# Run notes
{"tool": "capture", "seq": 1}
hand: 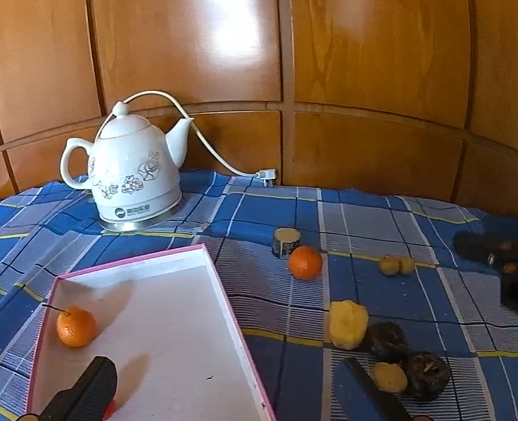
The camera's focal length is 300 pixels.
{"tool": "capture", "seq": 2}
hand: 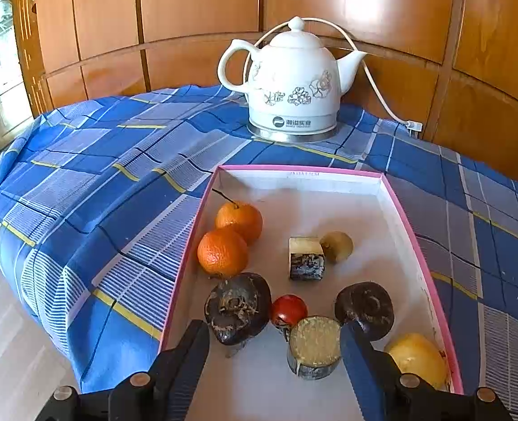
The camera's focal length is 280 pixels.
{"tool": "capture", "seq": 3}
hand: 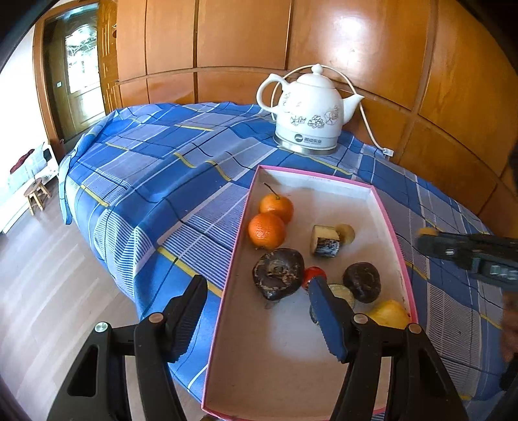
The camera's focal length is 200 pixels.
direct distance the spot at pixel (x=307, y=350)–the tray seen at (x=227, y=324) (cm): 7
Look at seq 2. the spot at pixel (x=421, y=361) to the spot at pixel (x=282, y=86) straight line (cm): 37
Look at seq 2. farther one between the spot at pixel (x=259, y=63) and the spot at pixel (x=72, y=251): spot at pixel (x=259, y=63)
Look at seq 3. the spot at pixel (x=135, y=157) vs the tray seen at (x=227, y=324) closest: tray seen at (x=227, y=324)
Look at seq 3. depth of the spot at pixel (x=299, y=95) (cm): 32
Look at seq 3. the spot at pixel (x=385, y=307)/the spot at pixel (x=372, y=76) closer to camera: spot at pixel (x=385, y=307)
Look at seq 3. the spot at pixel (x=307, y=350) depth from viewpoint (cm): 15
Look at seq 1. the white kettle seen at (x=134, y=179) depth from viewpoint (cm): 41
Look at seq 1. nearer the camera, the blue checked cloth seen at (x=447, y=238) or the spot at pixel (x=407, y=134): blue checked cloth seen at (x=447, y=238)
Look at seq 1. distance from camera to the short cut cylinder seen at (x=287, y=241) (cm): 37
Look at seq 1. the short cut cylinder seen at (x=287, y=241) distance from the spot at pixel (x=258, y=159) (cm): 28
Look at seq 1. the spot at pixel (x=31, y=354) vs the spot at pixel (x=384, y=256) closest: spot at pixel (x=31, y=354)
